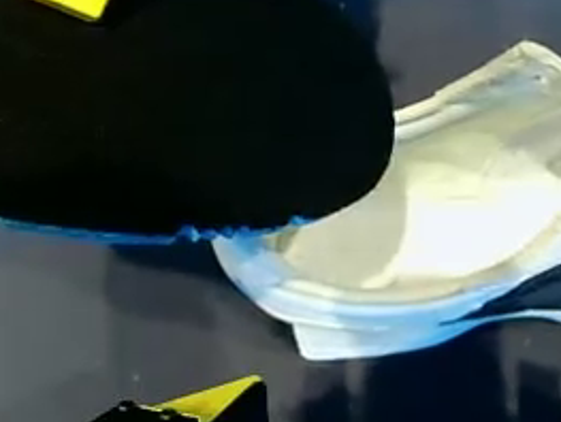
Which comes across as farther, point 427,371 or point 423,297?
point 427,371

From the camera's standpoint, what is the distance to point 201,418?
0.082m

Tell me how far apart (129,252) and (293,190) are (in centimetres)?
21.7

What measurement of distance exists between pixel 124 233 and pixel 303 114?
0.049 m

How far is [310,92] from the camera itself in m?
0.105

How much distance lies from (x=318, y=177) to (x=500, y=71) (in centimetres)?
7.8

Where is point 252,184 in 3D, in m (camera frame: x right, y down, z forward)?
(-0.006, -0.005, 0.091)

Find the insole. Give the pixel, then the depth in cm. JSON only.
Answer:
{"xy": [75, 101], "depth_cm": 7.8}

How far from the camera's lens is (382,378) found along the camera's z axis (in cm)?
21.0

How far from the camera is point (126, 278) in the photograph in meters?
0.278

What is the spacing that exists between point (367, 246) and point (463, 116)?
3.18 inches

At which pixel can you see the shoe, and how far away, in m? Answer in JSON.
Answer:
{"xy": [545, 195], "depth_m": 0.193}

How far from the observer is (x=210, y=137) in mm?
89

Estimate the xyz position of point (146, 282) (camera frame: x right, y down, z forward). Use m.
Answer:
(-0.086, 0.042, 0.272)

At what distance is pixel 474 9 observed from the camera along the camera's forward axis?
0.911 feet

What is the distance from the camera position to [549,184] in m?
0.192

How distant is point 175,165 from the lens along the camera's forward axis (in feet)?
0.276

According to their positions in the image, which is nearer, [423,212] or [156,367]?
[423,212]

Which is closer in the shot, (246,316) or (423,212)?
(423,212)
